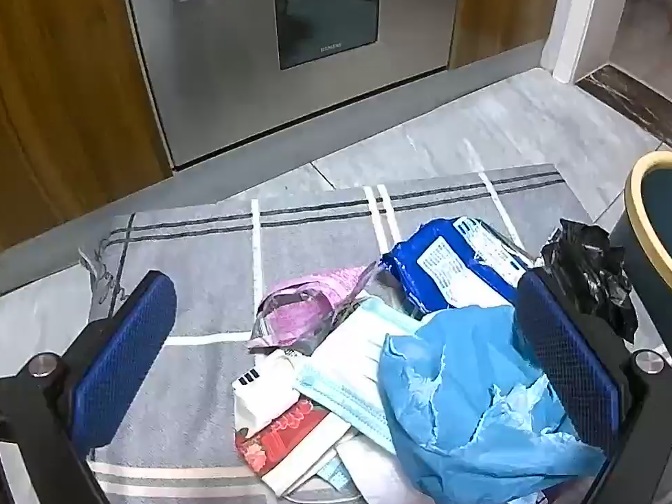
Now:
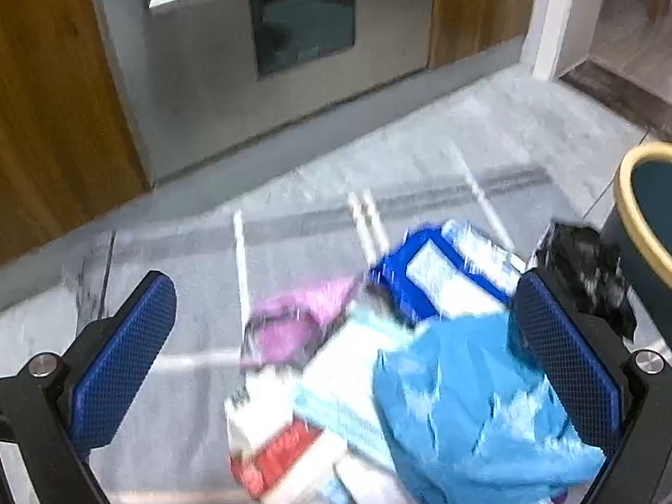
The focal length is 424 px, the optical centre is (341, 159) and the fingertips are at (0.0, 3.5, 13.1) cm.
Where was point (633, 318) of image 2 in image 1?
[634, 319]
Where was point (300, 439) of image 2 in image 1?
[305, 419]
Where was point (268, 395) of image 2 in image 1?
[276, 376]
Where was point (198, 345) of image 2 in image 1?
[211, 325]
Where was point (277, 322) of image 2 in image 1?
[290, 304]
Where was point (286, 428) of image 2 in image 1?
[292, 408]
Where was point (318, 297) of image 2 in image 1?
[330, 282]
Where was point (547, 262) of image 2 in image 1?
[554, 261]
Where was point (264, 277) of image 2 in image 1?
[279, 263]
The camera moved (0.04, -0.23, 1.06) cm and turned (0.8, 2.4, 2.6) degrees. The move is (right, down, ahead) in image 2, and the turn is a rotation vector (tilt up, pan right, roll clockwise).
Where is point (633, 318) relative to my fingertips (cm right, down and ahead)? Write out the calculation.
In image 1: (634, 319)
Lens distortion: too large to triangulate
Depth ≈ 22.0 cm
Right of the camera ≈ 19.6 cm
Down from the camera ≈ 10.6 cm
Offset = (right, down, depth) − fingertips = (19.6, 10.6, 22.0) − (0.0, 3.5, 13.1) = (19.6, 7.1, 8.9) cm
Between the fingers? no
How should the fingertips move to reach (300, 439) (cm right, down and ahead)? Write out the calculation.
In image 1: (305, 419)
Lens distortion: too large to triangulate
Depth ≈ 21.2 cm
Right of the camera ≈ -2.4 cm
Down from the camera ≈ 16.7 cm
Offset = (right, down, depth) − fingertips = (-2.4, 16.7, 21.2) − (0.0, 3.5, 13.1) = (-2.4, 13.2, 8.1) cm
Between the fingers? no
